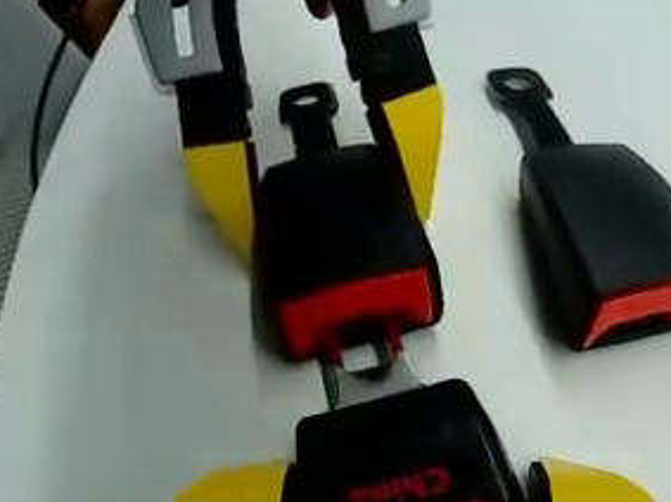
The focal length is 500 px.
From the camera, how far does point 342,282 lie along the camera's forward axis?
5.38 inches

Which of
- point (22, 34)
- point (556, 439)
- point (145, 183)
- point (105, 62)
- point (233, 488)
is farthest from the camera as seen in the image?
point (105, 62)

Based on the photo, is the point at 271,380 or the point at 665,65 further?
the point at 665,65

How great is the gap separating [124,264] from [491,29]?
0.810 feet

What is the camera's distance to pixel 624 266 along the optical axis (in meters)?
0.124

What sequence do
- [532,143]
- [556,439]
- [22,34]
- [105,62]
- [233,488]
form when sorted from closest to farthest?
[233,488] → [556,439] → [532,143] → [22,34] → [105,62]

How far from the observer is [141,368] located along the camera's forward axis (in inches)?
6.43

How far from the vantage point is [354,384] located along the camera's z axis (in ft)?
0.469

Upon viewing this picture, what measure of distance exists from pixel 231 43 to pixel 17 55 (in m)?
0.248

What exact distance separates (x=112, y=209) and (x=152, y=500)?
0.140 meters

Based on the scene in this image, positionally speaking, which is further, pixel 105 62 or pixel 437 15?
pixel 105 62

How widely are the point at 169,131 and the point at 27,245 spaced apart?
0.319ft

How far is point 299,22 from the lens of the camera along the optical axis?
32.2 cm

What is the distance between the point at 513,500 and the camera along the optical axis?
98 mm

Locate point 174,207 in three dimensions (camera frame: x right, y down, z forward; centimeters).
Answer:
(-7.2, -1.9, 21.4)

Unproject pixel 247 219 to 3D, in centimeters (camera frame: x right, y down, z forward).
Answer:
(-3.0, -1.1, 16.7)

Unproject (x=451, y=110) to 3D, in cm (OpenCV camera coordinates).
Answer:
(5.4, -6.8, 22.8)

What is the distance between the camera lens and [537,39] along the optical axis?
266 mm

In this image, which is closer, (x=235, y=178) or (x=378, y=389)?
(x=378, y=389)

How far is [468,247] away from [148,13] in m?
0.136

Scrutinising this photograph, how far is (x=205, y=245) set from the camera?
0.642ft

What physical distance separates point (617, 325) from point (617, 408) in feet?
0.082

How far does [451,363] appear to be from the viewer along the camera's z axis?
146 millimetres
